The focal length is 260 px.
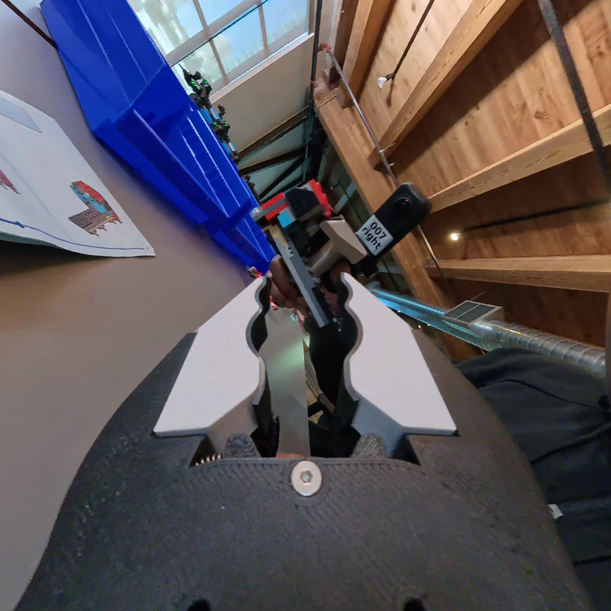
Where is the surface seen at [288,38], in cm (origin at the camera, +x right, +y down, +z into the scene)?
(-23.2, -371.5, 356.0)

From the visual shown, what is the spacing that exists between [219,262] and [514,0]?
10.119 feet

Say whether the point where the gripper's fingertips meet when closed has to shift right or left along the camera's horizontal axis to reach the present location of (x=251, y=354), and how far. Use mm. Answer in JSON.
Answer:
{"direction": "left", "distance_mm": 18}

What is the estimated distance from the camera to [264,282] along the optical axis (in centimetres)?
12.4

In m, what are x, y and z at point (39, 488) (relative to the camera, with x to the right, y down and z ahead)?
(-0.088, 0.061, 0.085)

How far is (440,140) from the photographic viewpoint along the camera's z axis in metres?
3.45

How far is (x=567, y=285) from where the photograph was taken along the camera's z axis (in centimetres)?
258.0

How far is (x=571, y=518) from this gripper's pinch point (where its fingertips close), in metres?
0.29

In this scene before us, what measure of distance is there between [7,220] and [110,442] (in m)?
0.11

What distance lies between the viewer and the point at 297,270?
16.0 cm

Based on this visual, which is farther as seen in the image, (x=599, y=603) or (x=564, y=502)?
(x=564, y=502)

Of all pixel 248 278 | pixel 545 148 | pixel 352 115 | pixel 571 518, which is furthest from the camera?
pixel 352 115

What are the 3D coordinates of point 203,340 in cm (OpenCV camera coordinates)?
(-3.6, 1.2, 9.0)

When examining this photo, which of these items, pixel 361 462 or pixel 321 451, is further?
pixel 321 451

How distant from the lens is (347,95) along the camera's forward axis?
4.49 meters

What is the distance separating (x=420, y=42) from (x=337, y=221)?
13.904ft

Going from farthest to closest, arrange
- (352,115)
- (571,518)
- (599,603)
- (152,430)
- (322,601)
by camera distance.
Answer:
(352,115)
(571,518)
(599,603)
(152,430)
(322,601)

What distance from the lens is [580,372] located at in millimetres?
313

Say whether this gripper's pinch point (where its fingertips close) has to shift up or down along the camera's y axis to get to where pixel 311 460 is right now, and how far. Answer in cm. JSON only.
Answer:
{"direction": "down", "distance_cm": 4.8}

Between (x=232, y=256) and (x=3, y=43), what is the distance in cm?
38.4

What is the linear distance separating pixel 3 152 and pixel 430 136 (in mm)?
4520

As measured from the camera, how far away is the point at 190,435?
0.06m

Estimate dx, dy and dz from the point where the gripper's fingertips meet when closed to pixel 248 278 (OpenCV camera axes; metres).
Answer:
(-0.132, -0.046, 0.437)

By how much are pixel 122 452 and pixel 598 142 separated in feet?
8.43

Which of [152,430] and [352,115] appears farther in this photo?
[352,115]

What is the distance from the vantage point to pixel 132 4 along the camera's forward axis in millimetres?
2312

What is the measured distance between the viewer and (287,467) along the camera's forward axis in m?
0.05
